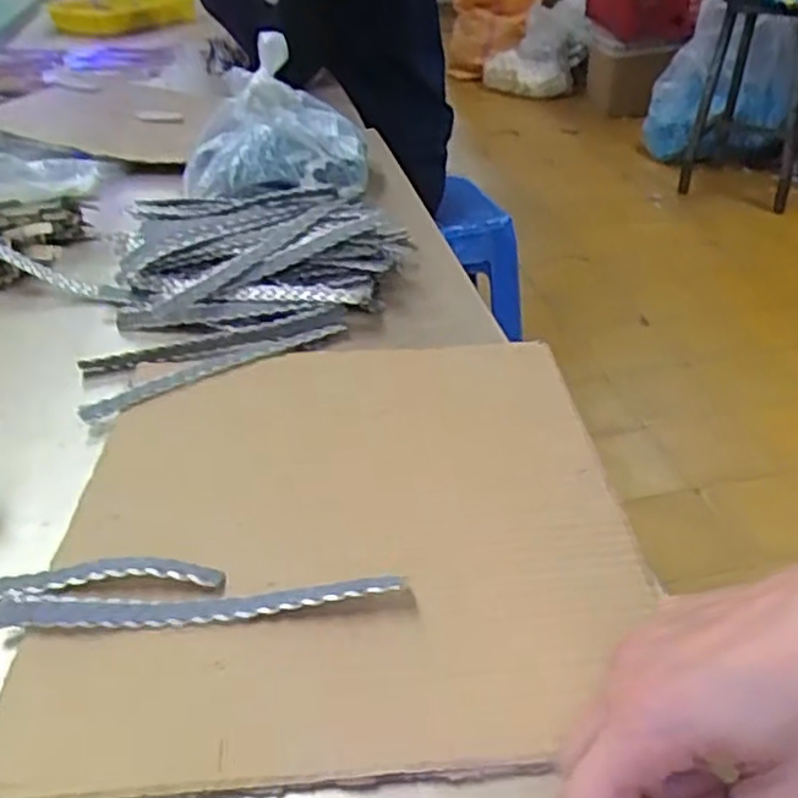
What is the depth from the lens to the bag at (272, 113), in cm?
71.1
